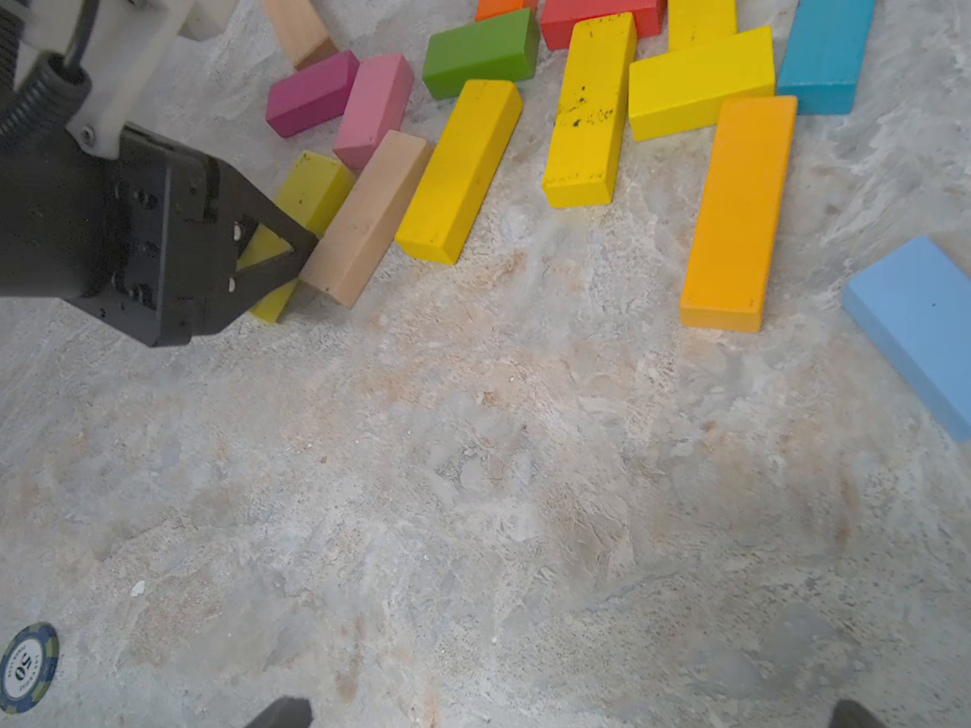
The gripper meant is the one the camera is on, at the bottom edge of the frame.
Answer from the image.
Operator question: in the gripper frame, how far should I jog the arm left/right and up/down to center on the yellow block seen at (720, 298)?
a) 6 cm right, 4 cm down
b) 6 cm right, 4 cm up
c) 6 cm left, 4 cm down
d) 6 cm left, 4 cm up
b

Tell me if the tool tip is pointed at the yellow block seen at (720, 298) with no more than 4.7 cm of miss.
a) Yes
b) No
b

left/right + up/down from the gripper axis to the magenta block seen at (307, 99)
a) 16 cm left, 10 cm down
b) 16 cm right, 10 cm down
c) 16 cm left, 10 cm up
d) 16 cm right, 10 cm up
c

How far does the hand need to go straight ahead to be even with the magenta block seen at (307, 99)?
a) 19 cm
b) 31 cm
b

